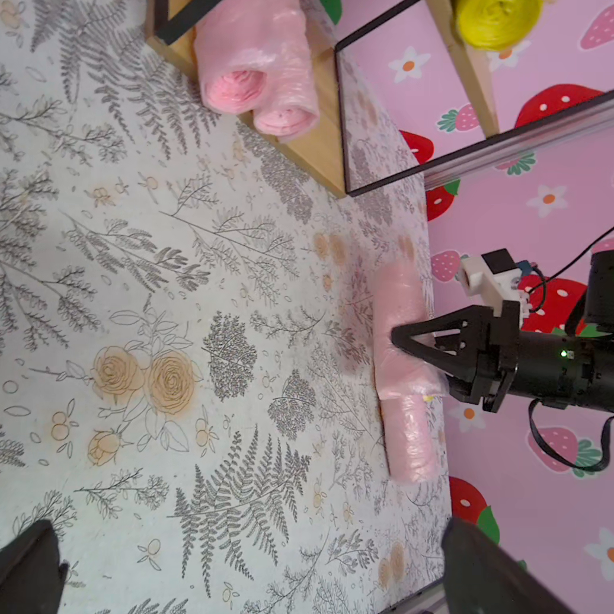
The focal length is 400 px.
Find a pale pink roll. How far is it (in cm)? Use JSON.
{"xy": [409, 444], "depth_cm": 46.3}
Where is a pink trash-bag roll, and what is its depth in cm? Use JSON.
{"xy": [234, 41], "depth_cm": 27.5}
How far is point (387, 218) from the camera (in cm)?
60.8
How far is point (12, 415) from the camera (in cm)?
18.5
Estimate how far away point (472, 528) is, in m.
0.087
